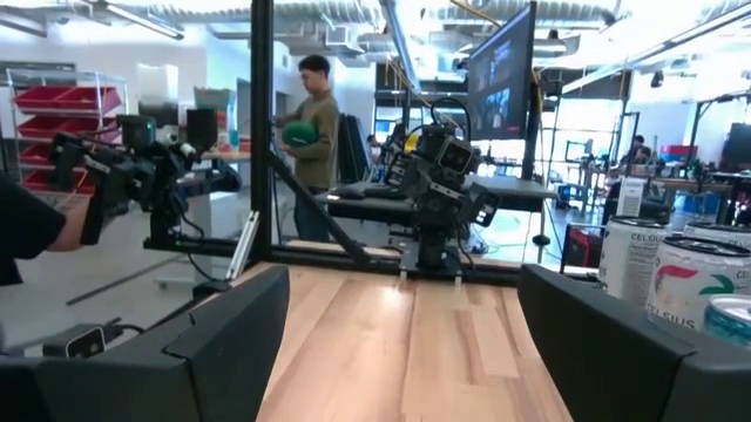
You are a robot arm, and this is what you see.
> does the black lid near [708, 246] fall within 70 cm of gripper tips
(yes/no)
yes
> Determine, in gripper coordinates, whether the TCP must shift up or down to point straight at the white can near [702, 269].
It's down in the gripper's frame.
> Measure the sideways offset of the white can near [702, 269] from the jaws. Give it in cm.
About 23.3 cm right, I think.
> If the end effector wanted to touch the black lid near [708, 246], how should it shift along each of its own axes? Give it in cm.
You'd move 25.0 cm right, 7.2 cm down and 17.1 cm forward.
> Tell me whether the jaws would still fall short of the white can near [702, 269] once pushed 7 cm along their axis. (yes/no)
yes
